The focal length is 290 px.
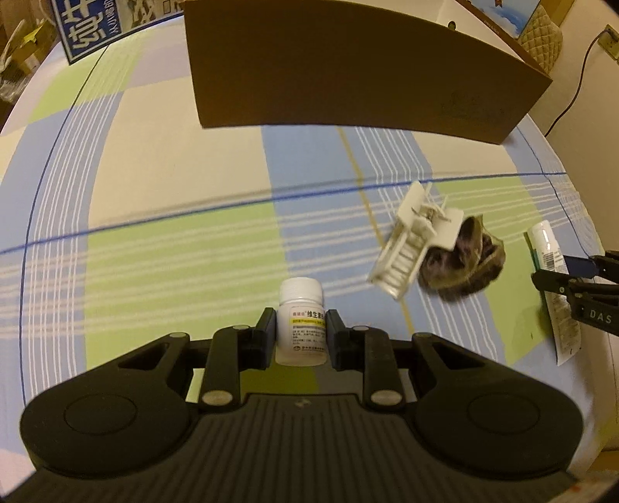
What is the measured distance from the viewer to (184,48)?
0.913ft

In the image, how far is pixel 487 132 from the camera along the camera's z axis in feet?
0.85

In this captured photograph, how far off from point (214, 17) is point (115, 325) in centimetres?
20.7

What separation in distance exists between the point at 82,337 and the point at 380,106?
0.30 m

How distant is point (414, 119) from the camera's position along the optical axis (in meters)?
0.24

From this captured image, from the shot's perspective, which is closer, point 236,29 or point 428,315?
point 236,29

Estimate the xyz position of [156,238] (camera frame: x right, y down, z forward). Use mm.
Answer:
(-101, -5, 182)

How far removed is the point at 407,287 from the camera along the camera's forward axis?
0.19 m

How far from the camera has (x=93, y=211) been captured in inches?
7.13

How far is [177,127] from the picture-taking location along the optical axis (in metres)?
0.22

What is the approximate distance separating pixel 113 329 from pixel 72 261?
0.213 feet

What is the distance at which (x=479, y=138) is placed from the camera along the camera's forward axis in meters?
0.27

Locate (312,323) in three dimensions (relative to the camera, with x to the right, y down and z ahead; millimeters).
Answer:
(5, 39, 140)

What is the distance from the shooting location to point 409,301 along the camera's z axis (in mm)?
187

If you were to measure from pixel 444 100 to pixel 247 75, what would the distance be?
175 mm

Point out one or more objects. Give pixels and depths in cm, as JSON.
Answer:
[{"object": "white pill bottle", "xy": [301, 321], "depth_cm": 14.1}]

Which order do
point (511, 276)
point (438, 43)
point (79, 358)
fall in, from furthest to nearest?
point (511, 276) > point (438, 43) > point (79, 358)

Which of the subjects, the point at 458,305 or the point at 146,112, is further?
the point at 146,112
